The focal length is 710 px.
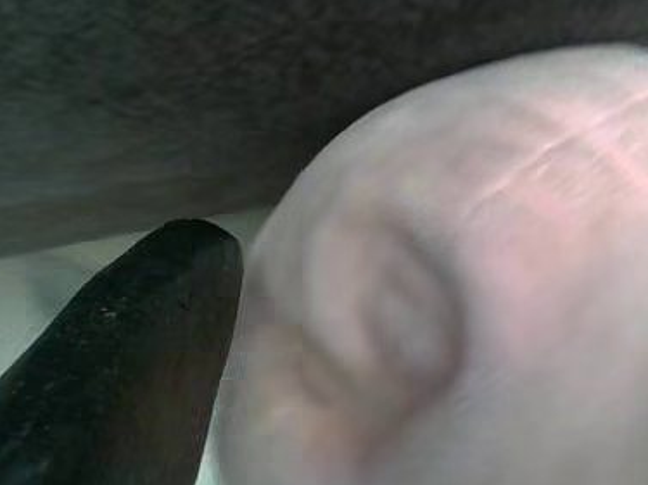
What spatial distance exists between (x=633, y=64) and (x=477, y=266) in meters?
0.04

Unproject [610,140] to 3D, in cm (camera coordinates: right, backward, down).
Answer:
(3.7, -8.5, -1.3)

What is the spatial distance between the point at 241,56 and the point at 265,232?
2.6 cm

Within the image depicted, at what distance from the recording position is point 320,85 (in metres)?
0.11

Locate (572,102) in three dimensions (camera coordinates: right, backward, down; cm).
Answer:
(3.2, -8.7, -1.8)

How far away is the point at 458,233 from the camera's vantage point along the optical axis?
0.264 ft

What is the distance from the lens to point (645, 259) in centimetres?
8.4

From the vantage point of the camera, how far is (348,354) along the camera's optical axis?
9.3 centimetres

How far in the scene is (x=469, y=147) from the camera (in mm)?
86

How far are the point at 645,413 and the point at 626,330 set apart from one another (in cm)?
1.1

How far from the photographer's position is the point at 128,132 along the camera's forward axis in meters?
0.12

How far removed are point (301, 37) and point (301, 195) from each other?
2.2 centimetres

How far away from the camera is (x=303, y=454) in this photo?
0.324 ft

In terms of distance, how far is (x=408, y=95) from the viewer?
10.1cm

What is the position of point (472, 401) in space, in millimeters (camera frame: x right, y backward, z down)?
(18, -83, 19)

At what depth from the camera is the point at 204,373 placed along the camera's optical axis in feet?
0.29

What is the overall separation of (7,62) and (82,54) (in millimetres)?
10

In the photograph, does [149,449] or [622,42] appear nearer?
[149,449]

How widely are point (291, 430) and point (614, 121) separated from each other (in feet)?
0.20

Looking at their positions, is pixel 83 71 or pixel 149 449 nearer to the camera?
pixel 149 449
